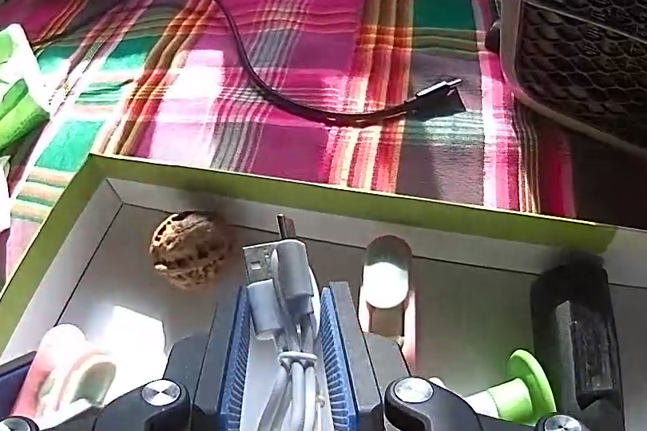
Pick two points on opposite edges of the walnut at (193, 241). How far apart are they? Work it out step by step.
Actual size: about 2.9 cm
Opposite edges: (167, 280), (213, 213)
Size in pixels = sqrt((213 - 167)^2 + (280 - 213)^2) = 81 px
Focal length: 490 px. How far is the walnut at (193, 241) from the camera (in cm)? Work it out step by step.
Distance from the camera = focal length * actual size / size in pixels = 490 * 2.9 / 81 = 17.5 cm
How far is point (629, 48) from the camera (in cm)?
14.1
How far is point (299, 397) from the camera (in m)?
0.104
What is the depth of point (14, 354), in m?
0.163
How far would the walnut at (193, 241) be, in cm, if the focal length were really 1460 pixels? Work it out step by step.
Distance from the camera = focal length * actual size / size in pixels = 1460 * 2.9 / 81 = 52.3 cm
